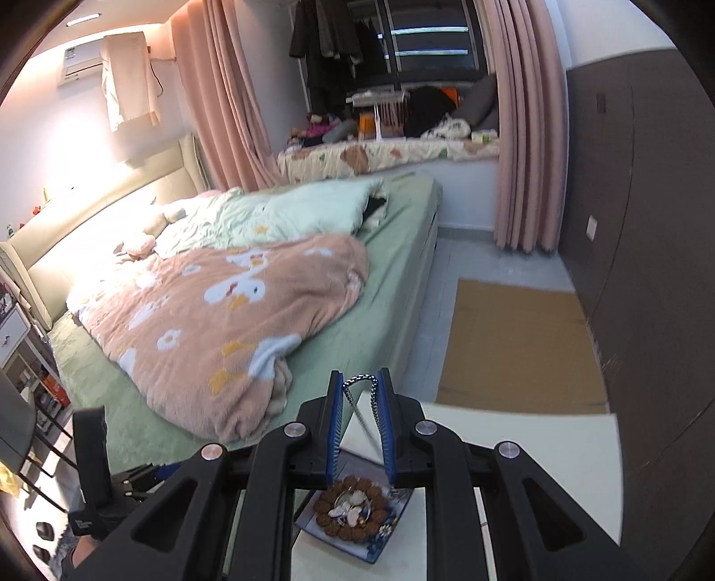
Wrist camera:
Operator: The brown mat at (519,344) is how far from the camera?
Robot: 981 mm.
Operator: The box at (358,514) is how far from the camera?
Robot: 256 mm.
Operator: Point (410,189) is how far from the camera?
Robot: 1246 mm.
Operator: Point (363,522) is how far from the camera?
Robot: 246 mm.
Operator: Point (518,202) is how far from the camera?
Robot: 1264 mm.
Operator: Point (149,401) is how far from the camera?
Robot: 405 mm.
